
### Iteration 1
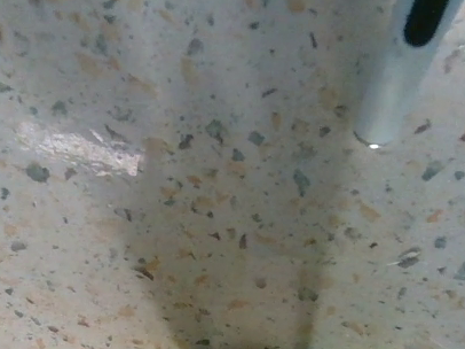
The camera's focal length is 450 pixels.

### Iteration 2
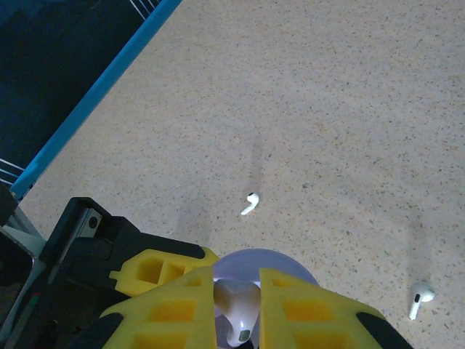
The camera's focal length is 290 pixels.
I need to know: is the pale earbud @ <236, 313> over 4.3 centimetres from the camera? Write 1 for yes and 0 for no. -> 1
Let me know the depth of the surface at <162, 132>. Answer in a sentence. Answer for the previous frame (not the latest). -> Relative to the camera, the surface at <162, 132> sits at a depth of 6.8 centimetres.
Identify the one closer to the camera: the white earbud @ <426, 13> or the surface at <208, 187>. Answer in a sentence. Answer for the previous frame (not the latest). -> Weighing the white earbud @ <426, 13> against the surface at <208, 187> for camera distance, the nearer is the white earbud @ <426, 13>.
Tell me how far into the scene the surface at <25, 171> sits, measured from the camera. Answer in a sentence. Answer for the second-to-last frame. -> Along the camera's viewing axis, the surface at <25, 171> is 7.3 centimetres out.
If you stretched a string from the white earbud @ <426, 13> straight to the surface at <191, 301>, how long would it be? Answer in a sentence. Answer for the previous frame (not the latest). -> From the white earbud @ <426, 13> to the surface at <191, 301> it is 6.0 centimetres.
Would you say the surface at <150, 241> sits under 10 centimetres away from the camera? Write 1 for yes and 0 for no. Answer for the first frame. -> 1
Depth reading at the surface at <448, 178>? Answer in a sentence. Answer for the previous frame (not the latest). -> The surface at <448, 178> has a depth from the camera of 6.7 centimetres.
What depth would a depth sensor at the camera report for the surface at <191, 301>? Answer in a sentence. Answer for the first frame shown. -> The depth of the surface at <191, 301> is 8.2 centimetres.
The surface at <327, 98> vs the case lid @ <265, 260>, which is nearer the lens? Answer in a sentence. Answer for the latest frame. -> Comparing the surface at <327, 98> and the case lid @ <265, 260>, the smaller distance from the camera belongs to the case lid @ <265, 260>.
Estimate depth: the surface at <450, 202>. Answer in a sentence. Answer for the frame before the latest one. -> From the lens, the surface at <450, 202> is about 6.8 centimetres away.
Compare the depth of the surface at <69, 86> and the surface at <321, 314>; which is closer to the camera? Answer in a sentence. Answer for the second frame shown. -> Of the surface at <69, 86> and the surface at <321, 314>, nearest the camera position is the surface at <321, 314>.
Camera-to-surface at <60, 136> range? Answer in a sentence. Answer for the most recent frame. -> The camera sees the surface at <60, 136> at a depth of 59.8 centimetres.
